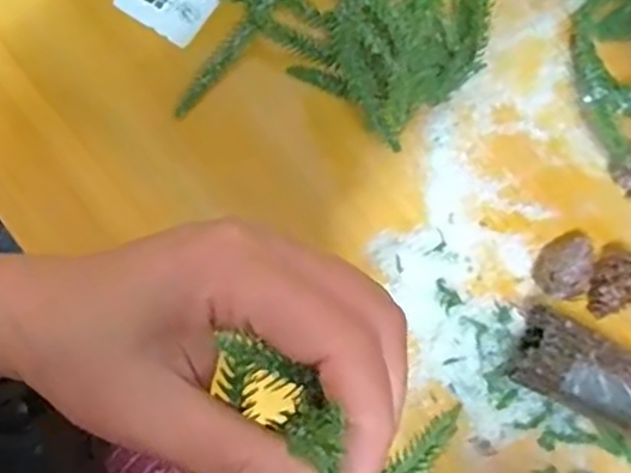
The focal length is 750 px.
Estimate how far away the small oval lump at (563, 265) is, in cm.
37.2
